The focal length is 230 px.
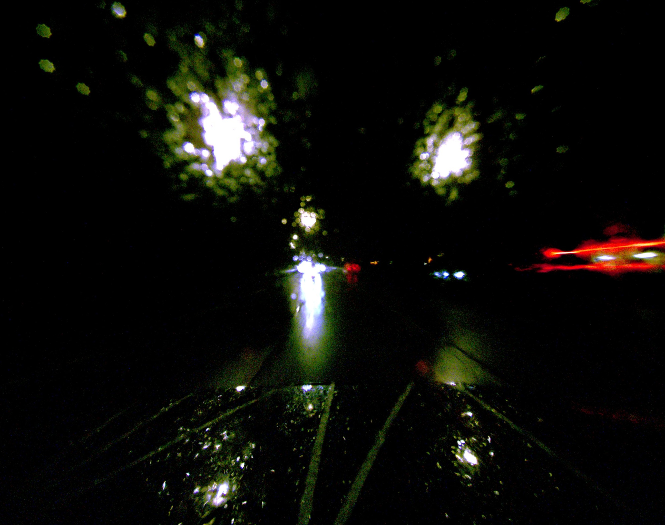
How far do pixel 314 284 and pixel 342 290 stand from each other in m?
5.57

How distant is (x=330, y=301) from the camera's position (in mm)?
10520

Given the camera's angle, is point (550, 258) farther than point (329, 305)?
Yes

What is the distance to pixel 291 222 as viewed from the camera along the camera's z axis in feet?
119

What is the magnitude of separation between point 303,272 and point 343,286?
88.3ft

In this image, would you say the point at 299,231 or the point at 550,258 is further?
the point at 299,231

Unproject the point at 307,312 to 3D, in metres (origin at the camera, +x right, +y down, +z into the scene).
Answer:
(-0.92, 1.69, 8.25)

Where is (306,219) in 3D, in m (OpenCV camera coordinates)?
(-4.27, -7.09, 36.34)

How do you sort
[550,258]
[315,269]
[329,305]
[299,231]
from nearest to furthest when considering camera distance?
[329,305] → [550,258] → [299,231] → [315,269]

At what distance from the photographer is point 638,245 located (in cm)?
1604

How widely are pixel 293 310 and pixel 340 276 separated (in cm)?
2196

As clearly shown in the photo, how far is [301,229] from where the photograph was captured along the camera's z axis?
30343mm

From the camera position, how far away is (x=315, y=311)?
8.36m

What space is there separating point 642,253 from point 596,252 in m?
2.93

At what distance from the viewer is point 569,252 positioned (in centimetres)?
2119

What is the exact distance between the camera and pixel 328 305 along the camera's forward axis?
31.4 ft

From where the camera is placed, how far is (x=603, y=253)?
725 inches

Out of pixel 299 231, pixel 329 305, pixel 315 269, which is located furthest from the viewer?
pixel 315 269

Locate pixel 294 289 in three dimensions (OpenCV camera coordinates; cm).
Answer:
(-272, 169, 1614)

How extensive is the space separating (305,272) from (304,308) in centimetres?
3421

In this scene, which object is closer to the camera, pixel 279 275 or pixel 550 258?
pixel 550 258

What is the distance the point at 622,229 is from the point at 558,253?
547 inches

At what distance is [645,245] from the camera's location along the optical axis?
1567cm
